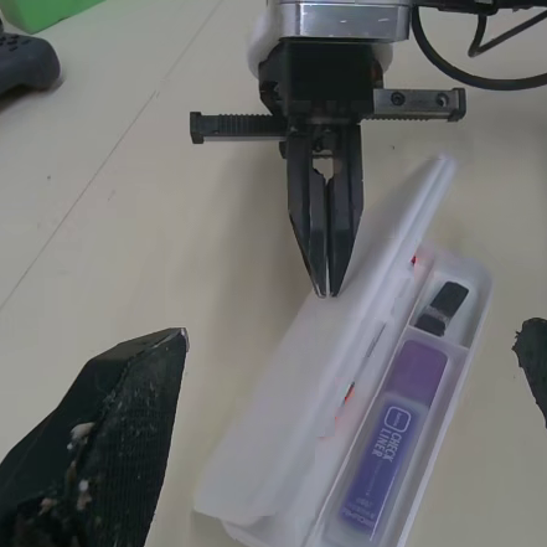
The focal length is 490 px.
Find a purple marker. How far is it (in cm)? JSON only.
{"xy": [407, 396], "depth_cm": 24.5}
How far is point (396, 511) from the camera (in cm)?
22.2
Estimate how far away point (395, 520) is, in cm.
22.0
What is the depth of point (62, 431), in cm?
6.4
